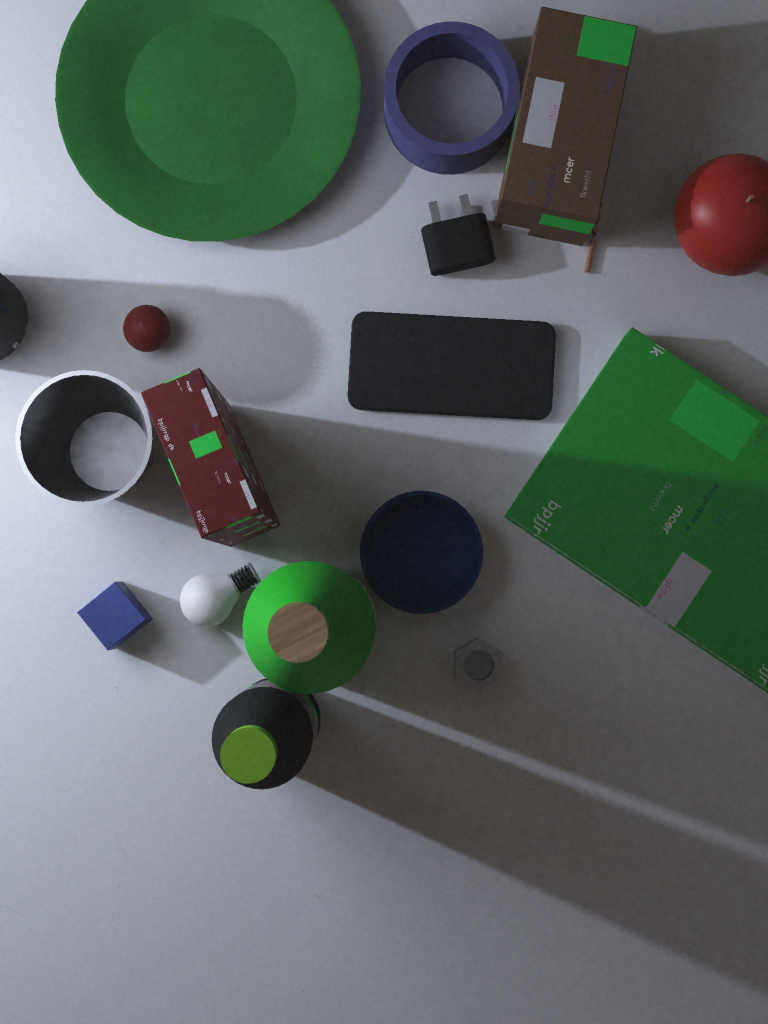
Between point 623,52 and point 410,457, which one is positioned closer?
point 623,52

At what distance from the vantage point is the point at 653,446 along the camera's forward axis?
1037 millimetres

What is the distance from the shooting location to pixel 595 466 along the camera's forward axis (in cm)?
103.6

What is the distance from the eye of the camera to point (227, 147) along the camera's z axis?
1071 mm

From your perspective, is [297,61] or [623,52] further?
[297,61]

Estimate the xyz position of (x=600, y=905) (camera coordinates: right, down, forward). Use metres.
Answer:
(0.149, 0.270, 1.047)

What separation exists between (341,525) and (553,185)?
0.271 m

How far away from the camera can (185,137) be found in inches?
42.19

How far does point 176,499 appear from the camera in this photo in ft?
3.485

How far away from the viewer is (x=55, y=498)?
0.967m

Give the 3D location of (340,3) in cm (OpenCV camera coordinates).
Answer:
(-3.1, -36.1, 108.1)

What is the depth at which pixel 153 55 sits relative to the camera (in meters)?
1.075

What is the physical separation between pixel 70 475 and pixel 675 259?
1.467ft

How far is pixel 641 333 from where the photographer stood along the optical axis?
3.419ft

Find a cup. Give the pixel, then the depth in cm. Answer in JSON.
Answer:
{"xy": [84, 438], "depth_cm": 106.0}

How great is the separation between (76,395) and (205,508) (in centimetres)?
17.6

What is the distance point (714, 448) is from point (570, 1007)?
39.5 cm
